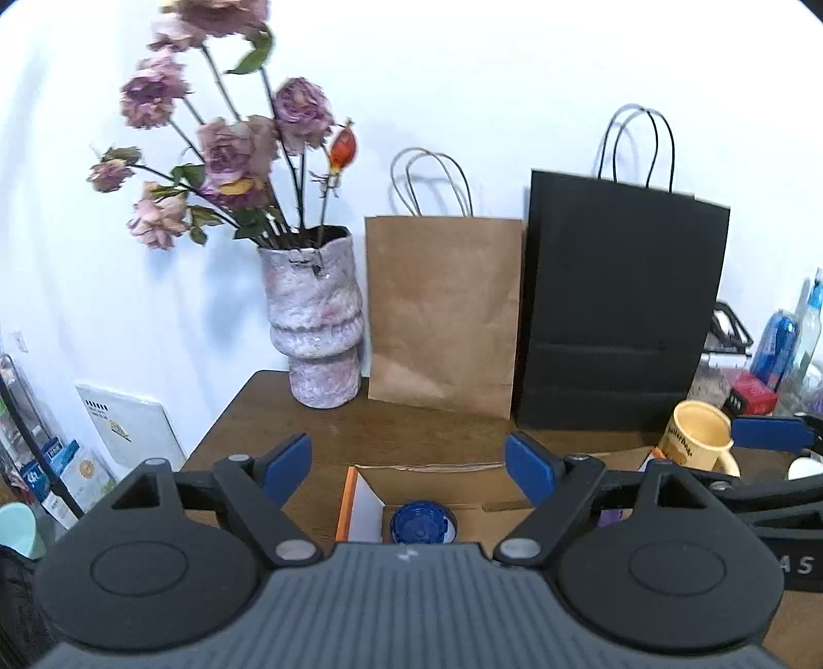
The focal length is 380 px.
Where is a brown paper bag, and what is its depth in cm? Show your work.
Position in the image: (444, 277)
Edge pixels: (367, 277), (519, 287)
Apparent size = sqrt((519 - 367)**2 + (287 - 277)**2) = 152 px
Physical size ~ 20.1 cm
Depth = focal length * physical size / apparent size = 380 * 20.1 / 152 = 50.3 cm
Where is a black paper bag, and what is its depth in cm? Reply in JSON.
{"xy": [624, 263], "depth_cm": 38.0}
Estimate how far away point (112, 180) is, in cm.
35.9
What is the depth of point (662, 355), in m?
0.41
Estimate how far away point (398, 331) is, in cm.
52.0
